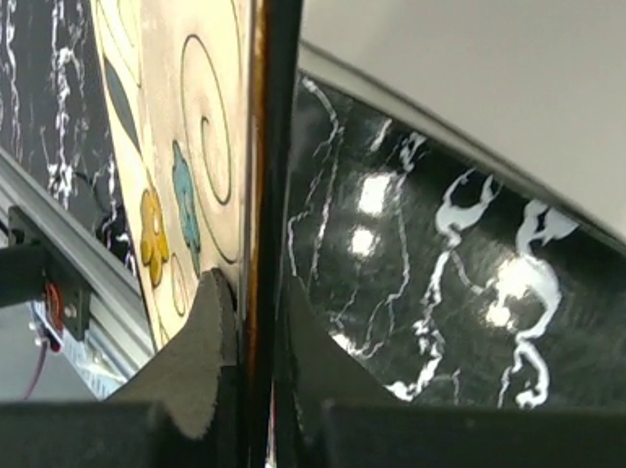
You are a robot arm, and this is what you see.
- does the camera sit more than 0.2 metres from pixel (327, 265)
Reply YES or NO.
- YES
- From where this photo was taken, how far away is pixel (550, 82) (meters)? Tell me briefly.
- The photo places pixel (550, 82) at a depth of 0.211 metres.
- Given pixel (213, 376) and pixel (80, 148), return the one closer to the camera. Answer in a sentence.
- Checking pixel (213, 376) against pixel (80, 148), the one with less depth is pixel (213, 376).
